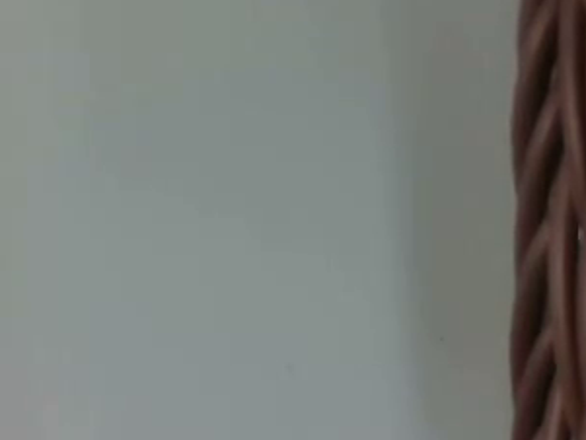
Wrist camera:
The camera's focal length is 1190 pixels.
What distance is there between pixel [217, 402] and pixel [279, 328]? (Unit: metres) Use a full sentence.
Pixel [217, 402] and pixel [279, 328] sit about 0.023 m from each other.
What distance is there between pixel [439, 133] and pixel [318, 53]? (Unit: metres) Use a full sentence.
Pixel [439, 133] and pixel [318, 53] sit about 0.039 m from each other.
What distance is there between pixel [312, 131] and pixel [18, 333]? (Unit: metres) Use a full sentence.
Pixel [312, 131] and pixel [18, 333] sit about 0.083 m from each other.
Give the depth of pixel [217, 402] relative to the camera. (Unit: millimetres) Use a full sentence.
Pixel [217, 402] appears at a camera distance of 281 mm.
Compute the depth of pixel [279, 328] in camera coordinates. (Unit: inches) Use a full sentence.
The range from the camera to pixel [279, 328] is 11.2 in.
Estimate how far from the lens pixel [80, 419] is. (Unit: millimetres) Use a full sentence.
Pixel [80, 419] appears at a camera distance of 267 mm.
